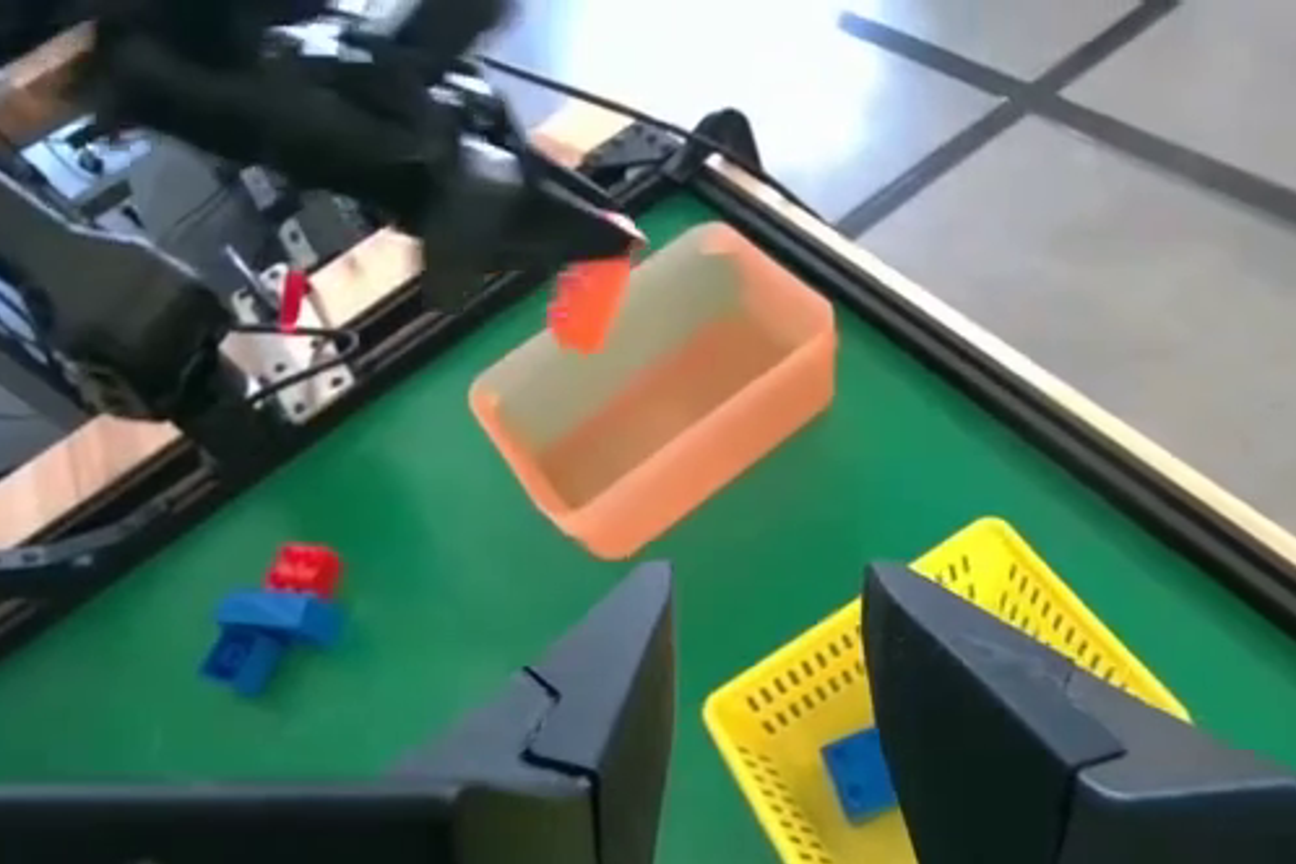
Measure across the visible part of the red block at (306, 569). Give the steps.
True span ≈ 3.9 cm
Edge pixels: (274, 564), (338, 574)
Span in the image = √((338 - 274)² + (574 - 564)²) = 65 px
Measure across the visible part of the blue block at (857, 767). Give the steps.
True span ≈ 3.3 cm
Edge pixels: (847, 737), (875, 815)
Span in the image = √((875 - 847)² + (815 - 737)²) = 83 px
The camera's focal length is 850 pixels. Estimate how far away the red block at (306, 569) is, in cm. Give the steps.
Distance = focal length · true span / span in the image = 850 · 3.9 / 65 = 51.0 cm
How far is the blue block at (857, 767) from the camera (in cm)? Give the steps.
Distance = focal length · true span / span in the image = 850 · 3.3 / 83 = 33.8 cm
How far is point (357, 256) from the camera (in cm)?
71.8
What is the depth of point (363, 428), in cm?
60.1
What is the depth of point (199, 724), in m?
0.49
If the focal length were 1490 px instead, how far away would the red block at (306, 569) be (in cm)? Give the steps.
Distance = focal length · true span / span in the image = 1490 · 3.9 / 65 = 89.4 cm
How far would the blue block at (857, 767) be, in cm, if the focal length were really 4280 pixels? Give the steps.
Distance = focal length · true span / span in the image = 4280 · 3.3 / 83 = 170.2 cm
